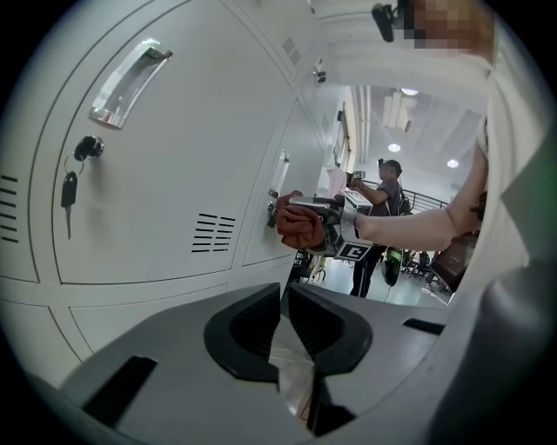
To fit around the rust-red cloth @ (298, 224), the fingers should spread 89 millimetres.
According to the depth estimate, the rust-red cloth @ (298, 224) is 250 millimetres from the camera.
